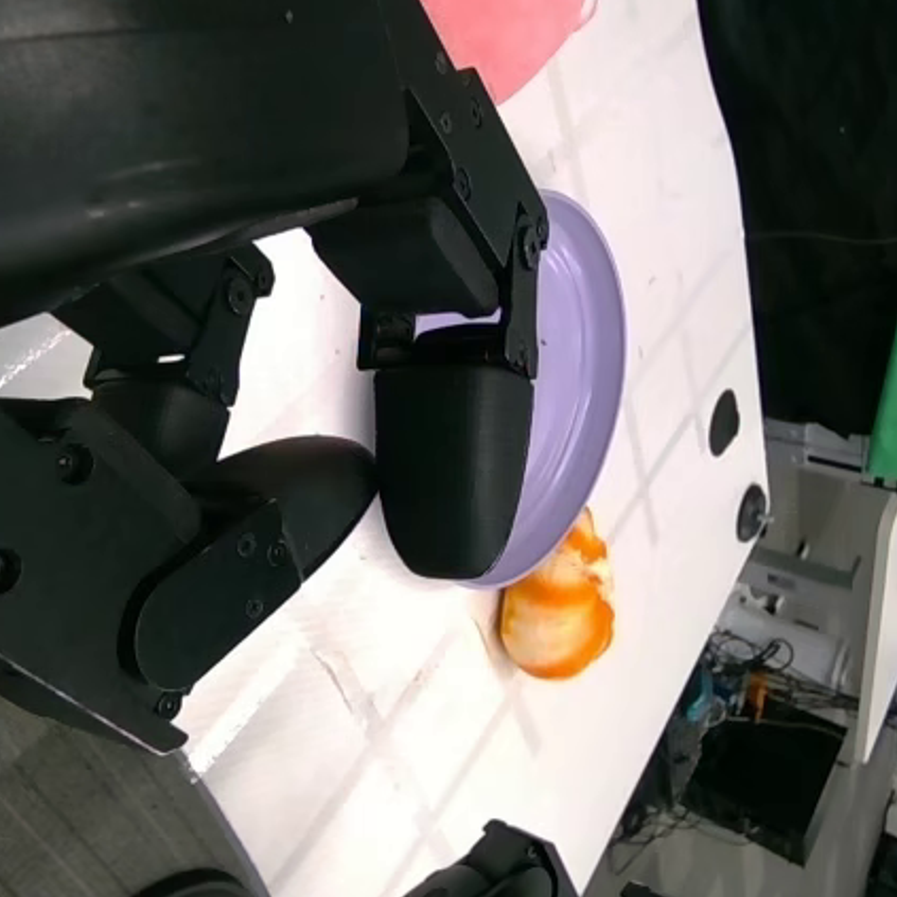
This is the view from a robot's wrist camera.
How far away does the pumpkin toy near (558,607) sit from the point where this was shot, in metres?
0.455 m.

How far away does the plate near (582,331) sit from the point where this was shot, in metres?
0.472 m.

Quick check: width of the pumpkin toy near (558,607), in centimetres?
8.3 cm.

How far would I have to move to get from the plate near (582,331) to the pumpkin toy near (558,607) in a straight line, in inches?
6.0 in.

